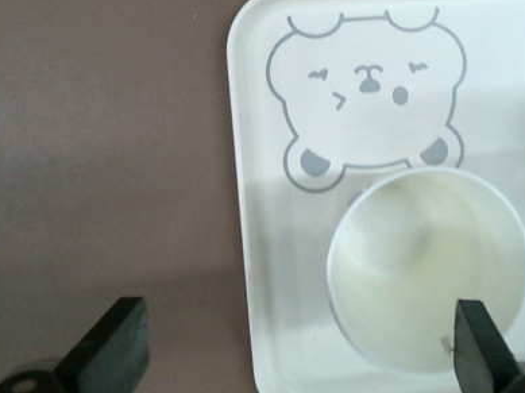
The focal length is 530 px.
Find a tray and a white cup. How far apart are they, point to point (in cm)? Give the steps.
Tray: pixel (513, 76), depth: about 27.5 cm
White cup: pixel (429, 238), depth: about 27.1 cm
Difference across the image: about 9.5 cm
Depth difference = 27.5 - 27.1 = 0.4 cm
Distance = sqrt(difference across the image^2 + depth difference^2) = sqrt(9.5^2 + 0.4^2) = 9.5 cm
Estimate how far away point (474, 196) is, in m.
0.251
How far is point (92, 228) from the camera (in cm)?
26.0
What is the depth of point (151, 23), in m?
0.262
